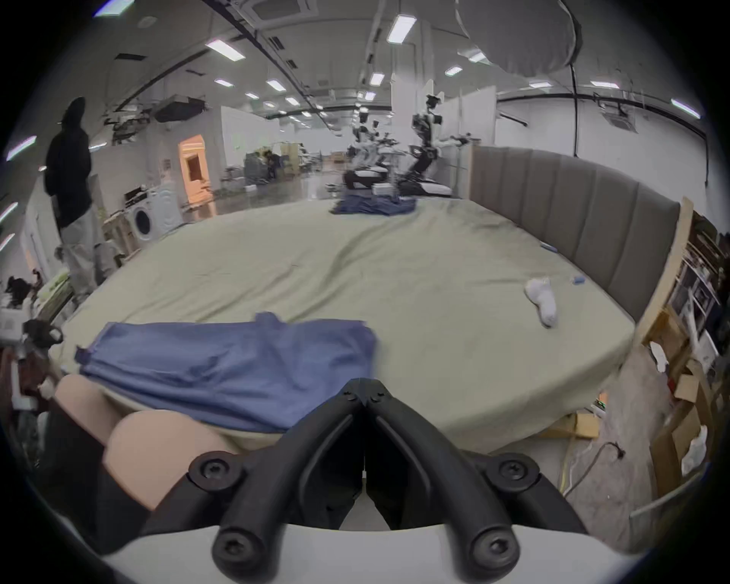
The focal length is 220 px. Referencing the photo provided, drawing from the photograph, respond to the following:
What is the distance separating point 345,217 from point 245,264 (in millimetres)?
454

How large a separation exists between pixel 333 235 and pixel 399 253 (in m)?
0.234

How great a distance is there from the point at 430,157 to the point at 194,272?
278.4cm

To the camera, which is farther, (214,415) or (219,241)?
(219,241)

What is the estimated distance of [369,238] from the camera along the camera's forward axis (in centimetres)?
63.2

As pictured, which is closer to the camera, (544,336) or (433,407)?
(433,407)

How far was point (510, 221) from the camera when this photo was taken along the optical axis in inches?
32.21

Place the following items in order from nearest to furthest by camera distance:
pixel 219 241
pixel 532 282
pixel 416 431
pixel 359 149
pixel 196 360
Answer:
pixel 416 431
pixel 196 360
pixel 532 282
pixel 219 241
pixel 359 149

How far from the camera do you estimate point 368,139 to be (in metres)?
3.392

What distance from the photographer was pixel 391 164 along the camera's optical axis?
383.5 cm

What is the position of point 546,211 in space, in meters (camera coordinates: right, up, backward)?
(0.694, 0.307, -0.597)

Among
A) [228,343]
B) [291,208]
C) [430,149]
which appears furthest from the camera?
[430,149]

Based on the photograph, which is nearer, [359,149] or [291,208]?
[291,208]

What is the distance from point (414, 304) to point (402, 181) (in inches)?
107.12

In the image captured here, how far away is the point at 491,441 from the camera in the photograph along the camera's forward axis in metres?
0.220

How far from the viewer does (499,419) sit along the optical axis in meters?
0.210

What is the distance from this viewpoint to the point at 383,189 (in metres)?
3.337

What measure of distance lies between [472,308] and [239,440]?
0.413 m

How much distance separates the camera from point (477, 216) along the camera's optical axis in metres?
0.854

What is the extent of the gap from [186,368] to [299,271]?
1.017 feet

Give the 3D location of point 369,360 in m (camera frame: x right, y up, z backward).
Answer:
(0.006, -0.088, -0.270)

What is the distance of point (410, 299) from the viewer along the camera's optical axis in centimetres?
38.8

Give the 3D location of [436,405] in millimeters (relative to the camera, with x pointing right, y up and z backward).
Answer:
(84, -133, -224)
